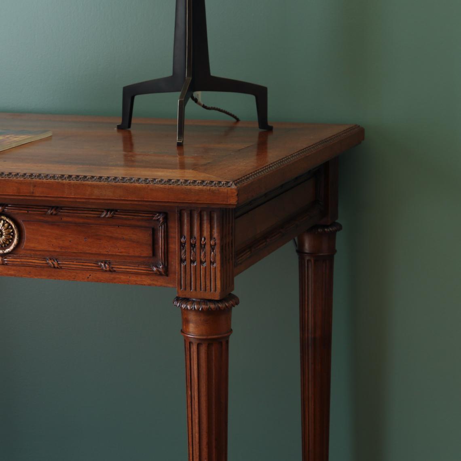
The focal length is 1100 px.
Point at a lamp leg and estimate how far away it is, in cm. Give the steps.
Location: (145, 89)
Edge pixels: (117, 125), (174, 75)
Span in pixels = sqrt((174 - 117)^2 + (125 - 75)^2) = 76 px
True span ≈ 14.3 cm
Distance from the camera = focal length * true span / span in pixels = 1100 * 14.3 / 76 = 207.0 cm
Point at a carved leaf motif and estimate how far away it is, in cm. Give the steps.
Location: (213, 252)
Edge pixels: (213, 237), (213, 267)
Span in pixels = 267 - 237 = 30 px
True span ≈ 4.4 cm
Distance from the camera = focal length * true span / span in pixels = 1100 * 4.4 / 30 = 161.3 cm
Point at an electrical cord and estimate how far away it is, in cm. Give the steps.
Location: (213, 108)
Edge pixels: (190, 98), (240, 119)
Span in pixels = sqrt((240 - 190)^2 + (119 - 98)^2) = 54 px
True span ≈ 10.5 cm
Distance from the camera = focal length * true span / span in pixels = 1100 * 10.5 / 54 = 213.9 cm
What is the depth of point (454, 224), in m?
2.166
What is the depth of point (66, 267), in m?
1.701
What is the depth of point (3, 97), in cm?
248.2
